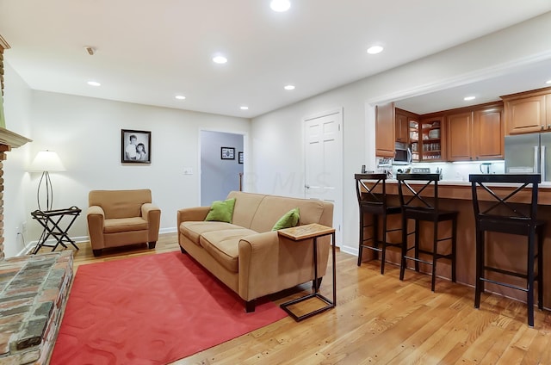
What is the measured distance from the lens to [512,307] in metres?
2.20

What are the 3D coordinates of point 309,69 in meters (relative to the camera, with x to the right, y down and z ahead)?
(0.43, -1.43, 3.34)

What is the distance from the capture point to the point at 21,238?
371 centimetres

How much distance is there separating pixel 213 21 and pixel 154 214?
9.30 ft

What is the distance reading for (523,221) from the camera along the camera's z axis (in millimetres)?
1985

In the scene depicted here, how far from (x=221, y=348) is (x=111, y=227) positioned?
2771 millimetres

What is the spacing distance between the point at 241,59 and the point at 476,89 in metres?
3.61

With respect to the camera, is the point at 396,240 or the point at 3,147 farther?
the point at 396,240

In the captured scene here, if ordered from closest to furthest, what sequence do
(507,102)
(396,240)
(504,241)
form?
(504,241), (396,240), (507,102)

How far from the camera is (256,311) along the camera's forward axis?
7.08 ft

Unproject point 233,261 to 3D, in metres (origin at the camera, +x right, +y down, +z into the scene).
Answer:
(-0.34, 0.65, 2.17)

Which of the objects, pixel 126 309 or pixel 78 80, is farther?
pixel 78 80

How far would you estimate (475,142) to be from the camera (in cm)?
488

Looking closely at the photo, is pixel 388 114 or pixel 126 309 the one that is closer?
pixel 126 309

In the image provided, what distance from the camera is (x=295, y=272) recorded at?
236cm

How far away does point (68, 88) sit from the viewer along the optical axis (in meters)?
4.02

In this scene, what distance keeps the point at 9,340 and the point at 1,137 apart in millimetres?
1847

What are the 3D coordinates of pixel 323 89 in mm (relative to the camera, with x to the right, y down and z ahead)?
(749, -1451, 4141)

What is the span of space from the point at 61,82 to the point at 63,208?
1.98 m

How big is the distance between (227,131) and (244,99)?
1404 millimetres

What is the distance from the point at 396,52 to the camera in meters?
2.88

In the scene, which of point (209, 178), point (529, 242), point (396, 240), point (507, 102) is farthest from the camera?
point (209, 178)

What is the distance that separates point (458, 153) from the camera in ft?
16.8
